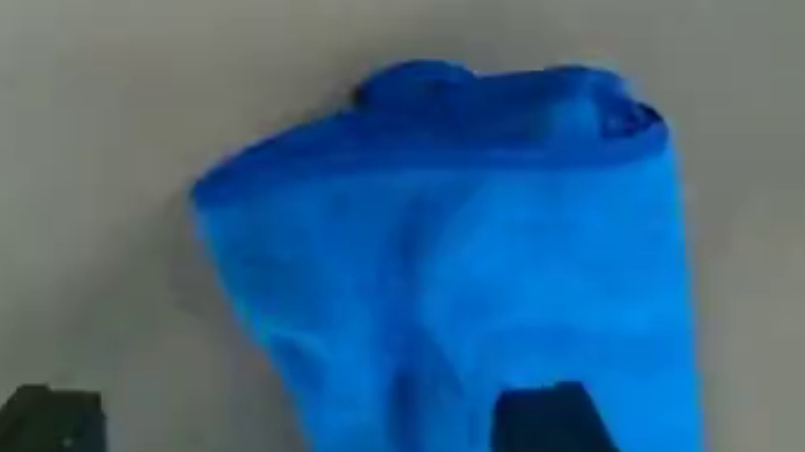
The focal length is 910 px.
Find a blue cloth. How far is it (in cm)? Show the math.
Location: (457, 238)
Opposite edges: (295, 402), (691, 321)
Span in pixels = sqrt((691 - 295)**2 + (402 - 321)**2) = 404 px
Physical span ~ 8.6 cm
Distance from the camera = focal length * physical span / span in pixels = 910 * 8.6 / 404 = 19.4 cm
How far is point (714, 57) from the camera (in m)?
0.217
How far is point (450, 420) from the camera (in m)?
0.189
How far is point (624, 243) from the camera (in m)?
0.185
